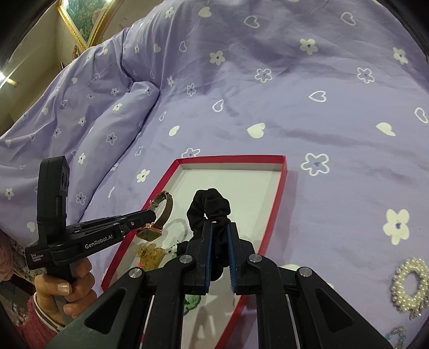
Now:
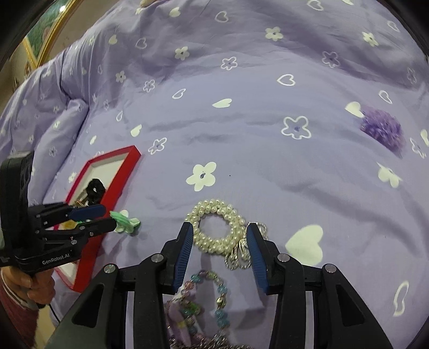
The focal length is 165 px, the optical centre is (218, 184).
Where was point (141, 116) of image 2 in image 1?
[261, 111]
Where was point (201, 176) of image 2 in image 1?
[397, 226]
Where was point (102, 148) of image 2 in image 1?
[195, 145]
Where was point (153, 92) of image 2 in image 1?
[271, 84]
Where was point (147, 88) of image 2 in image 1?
[261, 77]
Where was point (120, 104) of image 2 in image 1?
[217, 91]
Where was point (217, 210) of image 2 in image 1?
[418, 269]
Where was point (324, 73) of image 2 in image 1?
out of view
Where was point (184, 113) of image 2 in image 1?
[341, 126]
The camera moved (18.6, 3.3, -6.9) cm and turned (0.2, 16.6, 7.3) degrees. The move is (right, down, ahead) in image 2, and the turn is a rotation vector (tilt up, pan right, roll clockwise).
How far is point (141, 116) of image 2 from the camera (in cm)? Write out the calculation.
In image 1: (261, 111)
Lens distortion: too large to triangulate
Depth ≈ 38.7 cm
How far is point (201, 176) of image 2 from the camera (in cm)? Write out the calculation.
In image 1: (397, 226)
Lens distortion: too large to triangulate
Depth ≈ 21.1 cm
